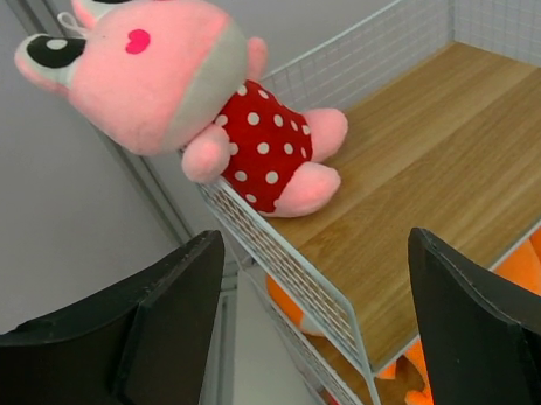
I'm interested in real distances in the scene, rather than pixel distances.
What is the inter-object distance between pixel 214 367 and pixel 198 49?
0.611 meters

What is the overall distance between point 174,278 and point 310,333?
31.5 centimetres

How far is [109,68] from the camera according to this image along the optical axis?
0.243 metres

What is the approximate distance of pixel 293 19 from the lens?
541mm

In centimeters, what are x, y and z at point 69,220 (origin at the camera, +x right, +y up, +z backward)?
(-21.8, -1.9, -51.8)

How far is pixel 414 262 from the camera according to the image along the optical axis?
0.136 meters

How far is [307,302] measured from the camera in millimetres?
274

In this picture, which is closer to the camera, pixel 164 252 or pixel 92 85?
pixel 92 85

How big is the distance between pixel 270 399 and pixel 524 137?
0.521m

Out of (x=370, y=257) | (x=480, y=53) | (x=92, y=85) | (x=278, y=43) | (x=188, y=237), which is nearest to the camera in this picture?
(x=92, y=85)

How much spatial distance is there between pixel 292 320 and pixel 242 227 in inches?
5.29

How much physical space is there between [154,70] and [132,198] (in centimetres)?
44.9

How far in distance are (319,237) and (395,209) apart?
5.6cm

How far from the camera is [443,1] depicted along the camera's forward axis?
0.411 m

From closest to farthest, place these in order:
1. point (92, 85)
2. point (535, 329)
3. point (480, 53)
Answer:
point (535, 329) < point (92, 85) < point (480, 53)

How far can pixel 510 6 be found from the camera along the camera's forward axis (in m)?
0.370

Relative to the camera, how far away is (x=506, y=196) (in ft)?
0.954

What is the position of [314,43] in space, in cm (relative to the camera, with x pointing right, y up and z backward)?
(5.6, 20.0, -56.3)

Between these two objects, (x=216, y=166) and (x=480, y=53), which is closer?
(x=216, y=166)

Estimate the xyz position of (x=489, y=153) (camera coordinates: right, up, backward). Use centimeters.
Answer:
(16.1, 3.6, -32.2)

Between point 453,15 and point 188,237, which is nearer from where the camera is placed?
point 453,15

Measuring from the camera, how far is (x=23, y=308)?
16.93 inches

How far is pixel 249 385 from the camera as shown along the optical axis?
0.700 m
